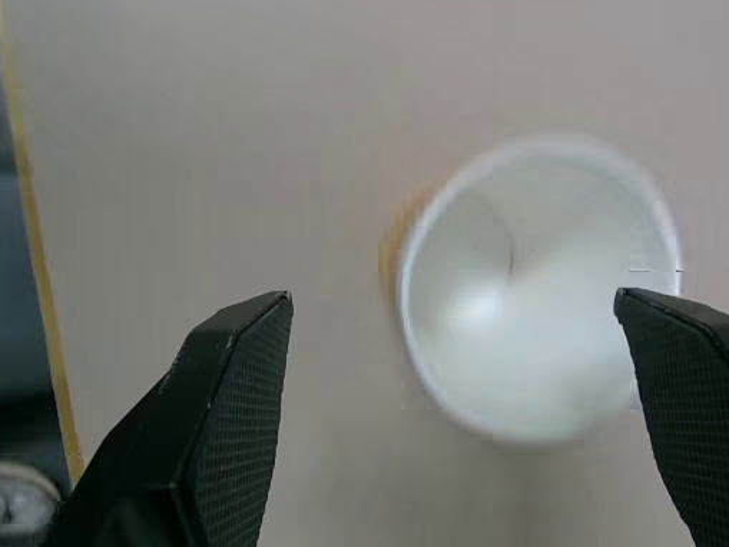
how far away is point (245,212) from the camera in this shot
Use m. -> 0.203 metres
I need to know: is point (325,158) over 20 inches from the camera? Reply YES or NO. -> NO
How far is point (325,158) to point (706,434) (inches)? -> 6.2 inches
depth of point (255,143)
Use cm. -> 20.2 centimetres
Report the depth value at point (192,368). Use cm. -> 7.2 centimetres
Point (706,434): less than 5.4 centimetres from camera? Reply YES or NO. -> NO
